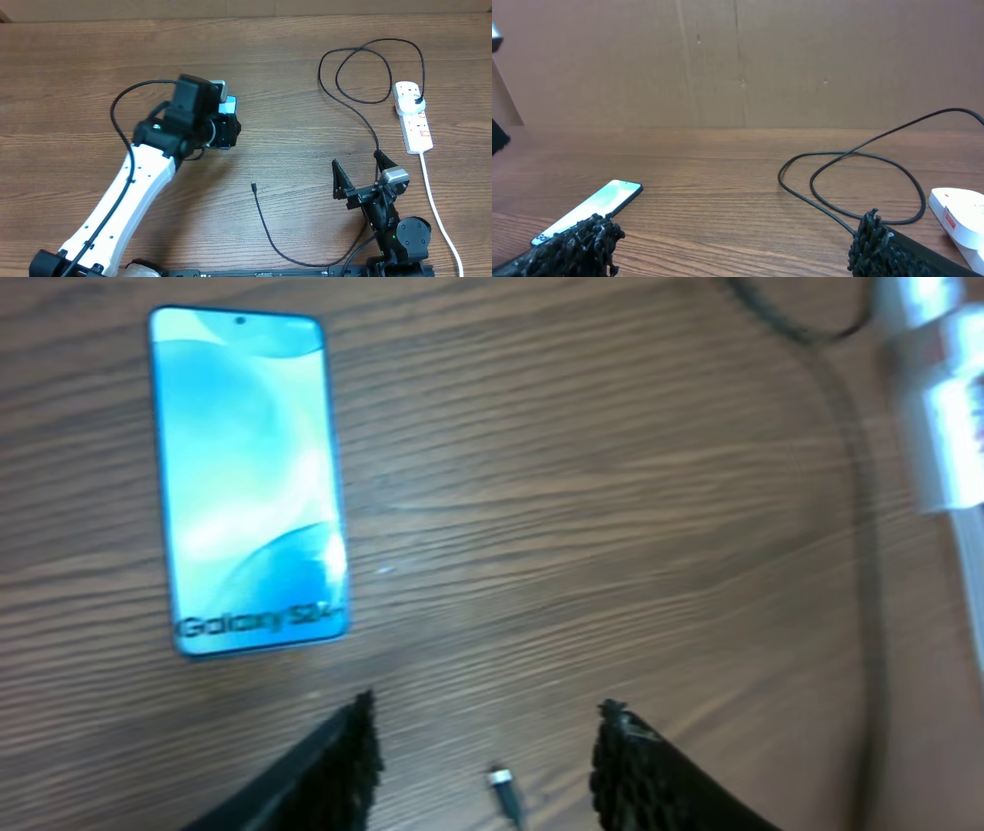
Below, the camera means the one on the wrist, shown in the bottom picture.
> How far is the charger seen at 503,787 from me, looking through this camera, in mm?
About 271 millimetres.
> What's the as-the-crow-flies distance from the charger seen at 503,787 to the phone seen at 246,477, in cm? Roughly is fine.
I'd say 20 centimetres.
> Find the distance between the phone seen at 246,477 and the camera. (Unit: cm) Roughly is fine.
Roughly 22 centimetres from the viewpoint.
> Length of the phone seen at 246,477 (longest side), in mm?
Estimated 154 millimetres.
